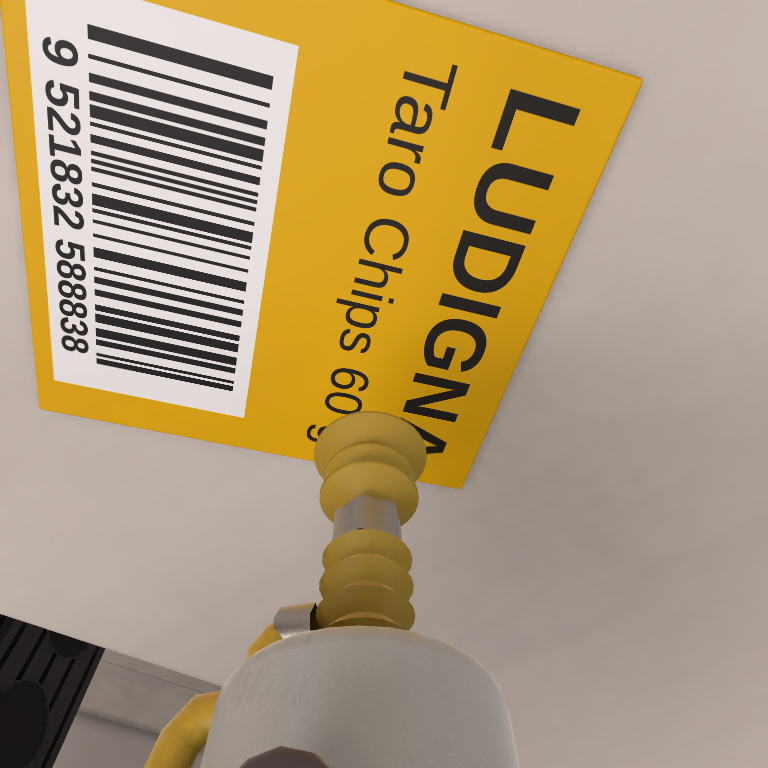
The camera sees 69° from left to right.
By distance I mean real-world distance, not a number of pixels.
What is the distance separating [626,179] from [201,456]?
15.2 centimetres

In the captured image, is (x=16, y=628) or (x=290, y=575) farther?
(x=16, y=628)

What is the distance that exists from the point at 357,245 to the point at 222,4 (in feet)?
0.194

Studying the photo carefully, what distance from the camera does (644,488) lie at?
19.6 cm

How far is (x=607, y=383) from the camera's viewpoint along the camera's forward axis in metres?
0.172

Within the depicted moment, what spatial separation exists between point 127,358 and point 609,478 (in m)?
0.162

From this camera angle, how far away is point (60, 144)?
13.3cm

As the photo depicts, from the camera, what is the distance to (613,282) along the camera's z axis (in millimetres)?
155

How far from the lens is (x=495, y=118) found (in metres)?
0.130

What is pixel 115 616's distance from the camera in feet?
0.772

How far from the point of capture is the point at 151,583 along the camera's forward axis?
0.224 metres

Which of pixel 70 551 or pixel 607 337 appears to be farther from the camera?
pixel 70 551

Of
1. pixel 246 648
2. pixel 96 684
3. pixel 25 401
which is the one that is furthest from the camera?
pixel 96 684

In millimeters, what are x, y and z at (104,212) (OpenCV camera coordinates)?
(-71, -44, 142)

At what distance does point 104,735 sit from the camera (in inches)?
65.94

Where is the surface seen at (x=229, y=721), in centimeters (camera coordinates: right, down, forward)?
(-1.8, 3.9, 6.4)

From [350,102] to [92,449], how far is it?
13.8cm

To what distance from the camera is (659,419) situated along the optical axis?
0.590ft

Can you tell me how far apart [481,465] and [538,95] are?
113mm

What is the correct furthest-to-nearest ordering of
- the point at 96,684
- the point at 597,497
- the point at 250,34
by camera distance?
the point at 96,684
the point at 597,497
the point at 250,34

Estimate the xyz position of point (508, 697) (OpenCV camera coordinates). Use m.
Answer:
(0.060, 0.152, 0.270)

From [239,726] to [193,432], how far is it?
0.421 feet
